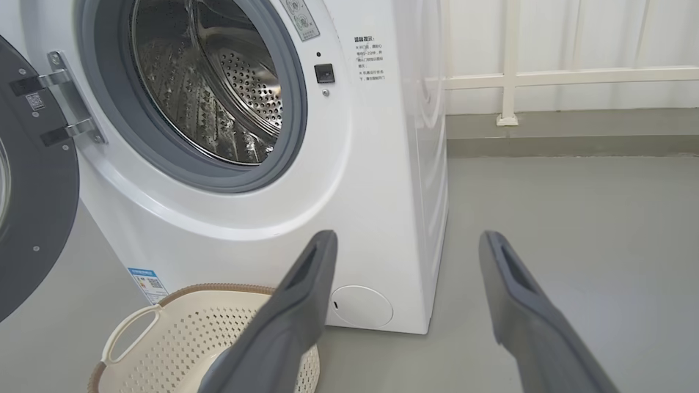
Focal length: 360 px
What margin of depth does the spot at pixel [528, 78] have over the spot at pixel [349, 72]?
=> about 26.7 inches
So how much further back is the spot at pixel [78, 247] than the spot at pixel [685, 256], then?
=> about 18.5 inches
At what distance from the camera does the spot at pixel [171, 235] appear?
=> about 25.6 inches
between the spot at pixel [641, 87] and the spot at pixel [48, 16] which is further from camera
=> the spot at pixel [641, 87]
